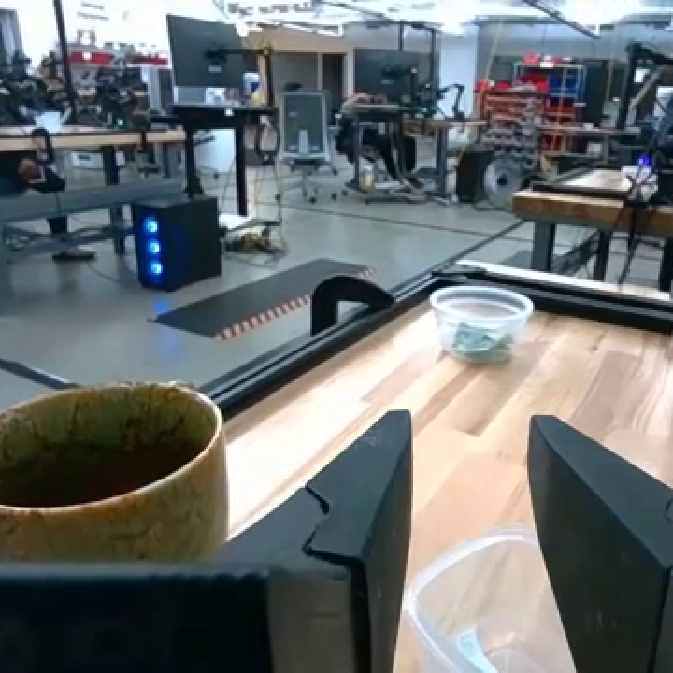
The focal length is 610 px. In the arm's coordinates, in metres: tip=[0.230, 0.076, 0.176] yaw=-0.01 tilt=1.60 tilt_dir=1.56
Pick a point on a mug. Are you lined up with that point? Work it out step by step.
Mug: pixel (88, 473)
Where the gripper would land if lowered straight down: below the picture
Error right in the picture ≈ -0.159 m
Error up in the picture ≈ 0.144 m
Picture right, in the arm's axes = (cos(yaw), sin(yaw)) = (cos(-0.01), sin(-0.01)) = (1.000, -0.010)
Picture up, in the arm's axes = (-sin(yaw), cos(yaw)) = (0.010, 1.000)
Move = error right × picture right + error up × picture up = -0.159 × (1.000, -0.010) + 0.144 × (0.010, 1.000) = (-0.158, 0.146) m
Goal = tip + move = (0.230, 0.076) + (-0.158, 0.146) = (0.072, 0.222) m
Length of the move = √((-0.158)² + 0.146²) = 0.215 m
Lined up (within 0.02 m)? 0.215 ≥ 0.02, so no
